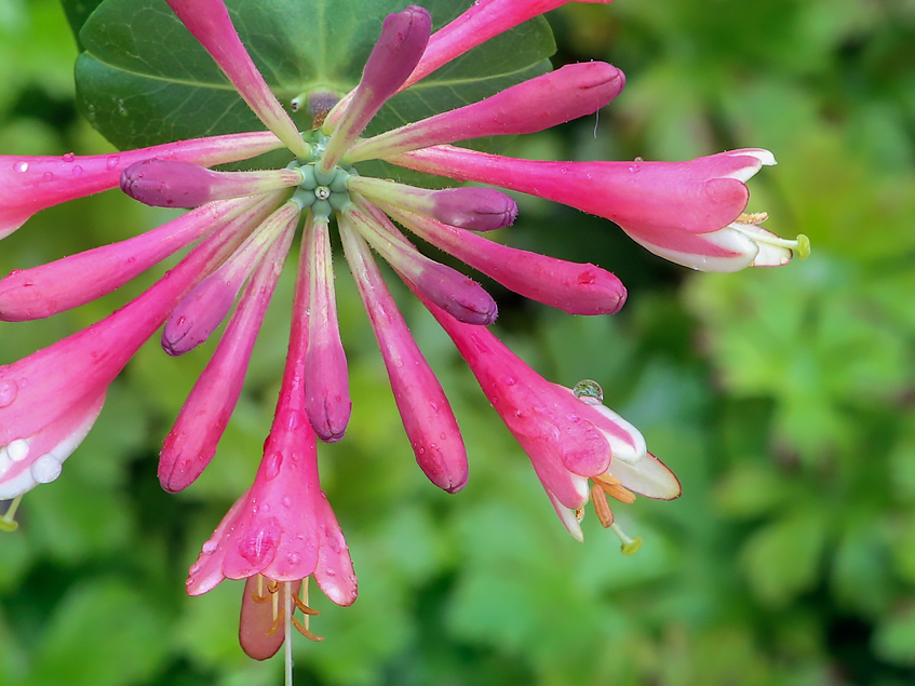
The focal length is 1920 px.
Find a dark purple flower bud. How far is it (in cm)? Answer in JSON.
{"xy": [196, 183], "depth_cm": 20.3}
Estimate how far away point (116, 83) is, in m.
0.22
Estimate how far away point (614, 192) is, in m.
0.21
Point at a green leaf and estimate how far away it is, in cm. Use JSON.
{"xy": [293, 25], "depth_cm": 22.0}
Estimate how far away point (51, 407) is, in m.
0.21
